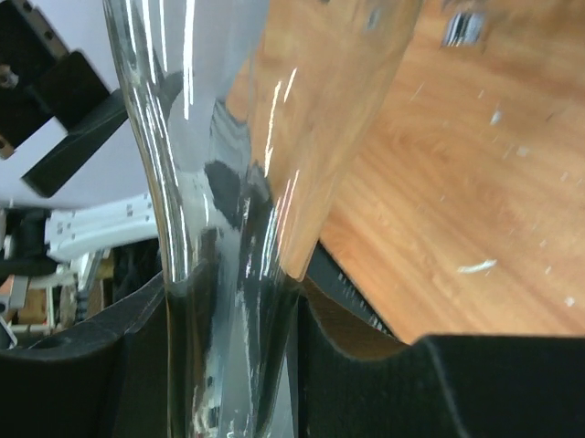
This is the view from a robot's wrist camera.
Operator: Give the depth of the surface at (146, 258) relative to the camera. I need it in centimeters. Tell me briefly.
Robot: The surface at (146, 258) sits 90.3 cm from the camera.
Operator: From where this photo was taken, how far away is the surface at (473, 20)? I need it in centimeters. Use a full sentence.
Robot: The camera's distance to the surface at (473, 20) comes out to 31.4 cm.
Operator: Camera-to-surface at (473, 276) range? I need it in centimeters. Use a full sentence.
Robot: The surface at (473, 276) lies at roughly 37.4 cm from the camera.
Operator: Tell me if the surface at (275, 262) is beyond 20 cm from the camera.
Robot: No.
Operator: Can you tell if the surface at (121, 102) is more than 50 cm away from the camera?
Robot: No.
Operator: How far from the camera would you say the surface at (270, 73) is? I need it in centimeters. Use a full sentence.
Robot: The distance between the lens and the surface at (270, 73) is 8.0 cm.
